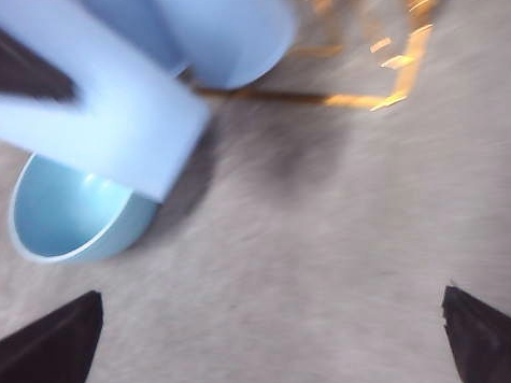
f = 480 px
Which is it for the held cup to reach the bowl at <70, 224>: farther from the camera, or closer to it?
=> farther
Is the bowl at <70, 224> located left of the jaws in this frame?
=> yes
Retreating from the held cup: gripper down or up in the image?
=> down
which direction does the held cup have to move sideways to be centered in the pic?
=> right
Starting at the held cup in the picture, would you move down or up to reach the bowl at <70, 224>?
=> down
